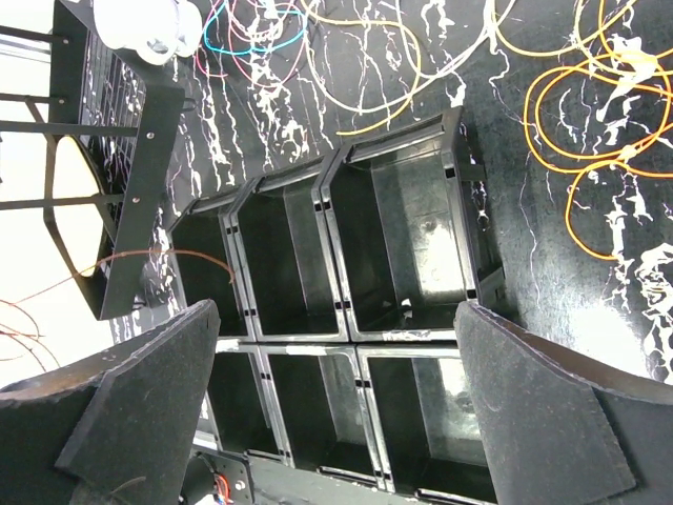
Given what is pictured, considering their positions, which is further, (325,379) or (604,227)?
(325,379)

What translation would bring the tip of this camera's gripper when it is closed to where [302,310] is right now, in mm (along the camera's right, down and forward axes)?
(-44, 45, 344)

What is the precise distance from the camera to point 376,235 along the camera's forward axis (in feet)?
1.342

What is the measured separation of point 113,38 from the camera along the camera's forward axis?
47.3cm

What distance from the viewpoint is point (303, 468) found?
0.452 m

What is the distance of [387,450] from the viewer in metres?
0.368

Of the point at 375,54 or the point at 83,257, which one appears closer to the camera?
the point at 375,54

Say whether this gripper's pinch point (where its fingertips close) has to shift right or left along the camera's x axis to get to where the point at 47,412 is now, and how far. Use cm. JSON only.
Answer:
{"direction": "left", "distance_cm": 4.3}

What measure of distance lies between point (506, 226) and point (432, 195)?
7.2 centimetres

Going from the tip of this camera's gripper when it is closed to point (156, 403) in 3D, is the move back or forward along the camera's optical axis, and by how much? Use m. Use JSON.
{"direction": "back", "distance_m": 0.051}

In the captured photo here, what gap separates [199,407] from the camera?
0.128 meters

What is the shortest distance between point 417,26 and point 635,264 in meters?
0.269

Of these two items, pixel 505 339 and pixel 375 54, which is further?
pixel 375 54

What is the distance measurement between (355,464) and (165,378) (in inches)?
16.06

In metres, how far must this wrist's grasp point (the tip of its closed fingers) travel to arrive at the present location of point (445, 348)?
0.191

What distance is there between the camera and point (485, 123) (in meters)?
0.350

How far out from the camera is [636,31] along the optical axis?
284mm

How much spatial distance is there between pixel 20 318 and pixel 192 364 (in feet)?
2.646

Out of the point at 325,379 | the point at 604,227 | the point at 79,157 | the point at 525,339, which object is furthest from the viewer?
the point at 79,157

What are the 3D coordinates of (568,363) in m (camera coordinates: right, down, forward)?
(0.048, 0.023, 0.086)

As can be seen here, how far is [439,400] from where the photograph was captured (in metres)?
0.413

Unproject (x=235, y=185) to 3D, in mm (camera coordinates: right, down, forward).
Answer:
(-136, -92, 531)

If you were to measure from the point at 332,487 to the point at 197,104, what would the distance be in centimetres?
52.9

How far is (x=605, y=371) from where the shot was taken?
0.082m

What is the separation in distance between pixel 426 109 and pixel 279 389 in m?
0.317

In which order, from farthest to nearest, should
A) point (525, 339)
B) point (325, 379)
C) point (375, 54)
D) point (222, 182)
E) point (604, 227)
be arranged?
point (222, 182) → point (325, 379) → point (375, 54) → point (604, 227) → point (525, 339)

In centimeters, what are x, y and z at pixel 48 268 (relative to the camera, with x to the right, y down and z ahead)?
(-55.2, 2.2, 77.1)
